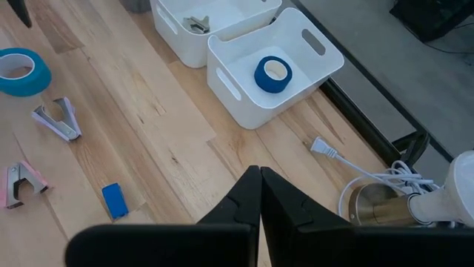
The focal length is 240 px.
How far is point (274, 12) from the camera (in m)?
0.41
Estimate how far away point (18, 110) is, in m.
0.31
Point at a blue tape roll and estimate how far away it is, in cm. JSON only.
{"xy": [27, 85], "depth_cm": 31.1}
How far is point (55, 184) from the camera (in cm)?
28.5
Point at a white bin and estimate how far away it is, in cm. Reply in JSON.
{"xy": [252, 104], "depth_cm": 31.5}
